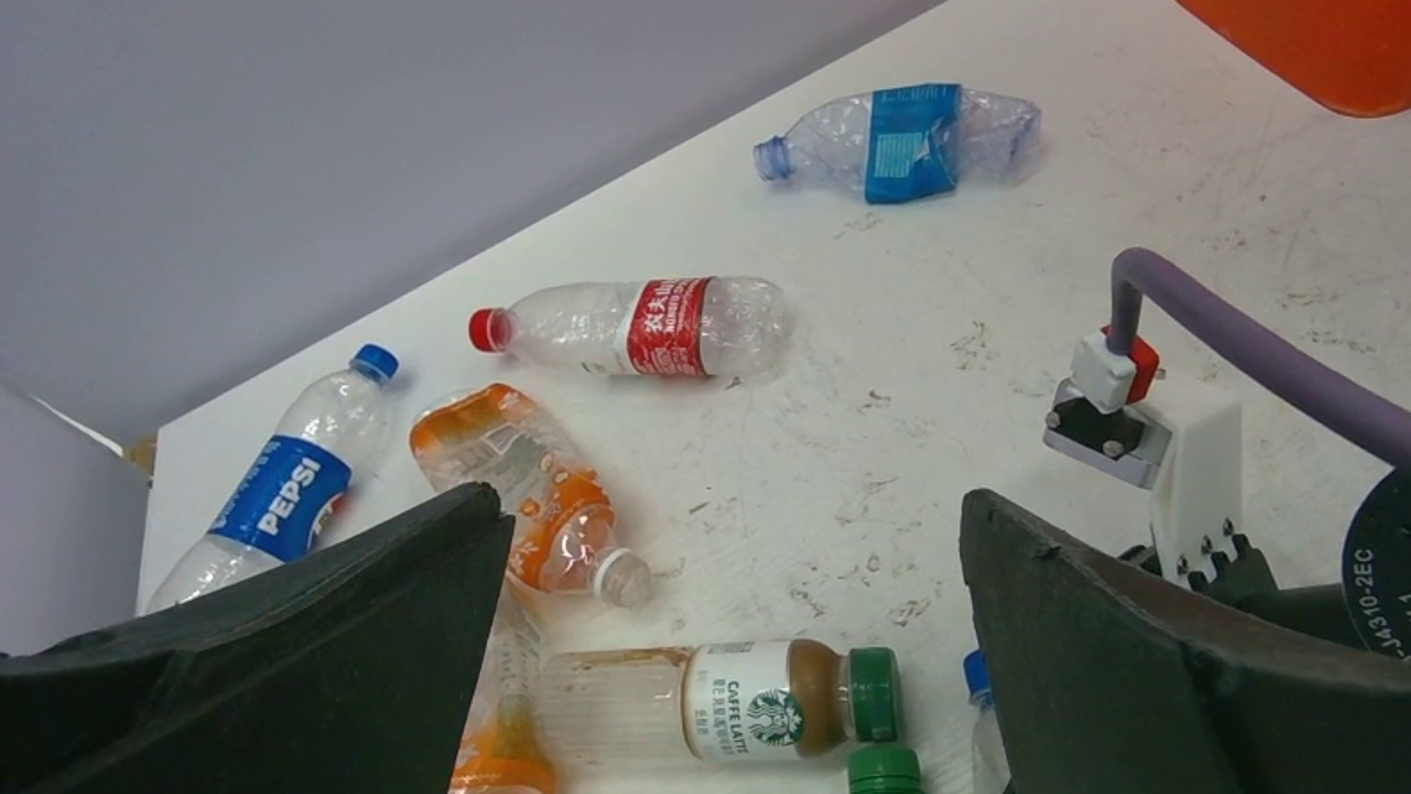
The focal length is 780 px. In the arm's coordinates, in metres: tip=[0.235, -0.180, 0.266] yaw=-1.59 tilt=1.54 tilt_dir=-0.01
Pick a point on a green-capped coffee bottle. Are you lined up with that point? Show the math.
Green-capped coffee bottle: pixel (717, 699)
Where the gripper would land if lowered straight down: (884, 767)
Offset right in the picture ≈ -0.070 m
Offset up in the picture ≈ 0.029 m
Picture right, in the arm's axes = (cos(yaw), sin(yaw)) = (cos(-1.59), sin(-1.59)) = (-0.019, -1.000)
Picture up, in the arm's axes = (-sin(yaw), cos(yaw)) = (1.000, -0.019)
Move = offset right × picture right + offset up × picture up = -0.070 × (-0.019, -1.000) + 0.029 × (1.000, -0.019) = (0.030, 0.069) m
Goal = tip + move = (0.235, -0.180) + (0.030, 0.069) = (0.265, -0.111) m
Length of the move = √(0.030² + 0.069²) = 0.075 m
Lined up (within 0.02 m)? 0.075 ≥ 0.02, so no
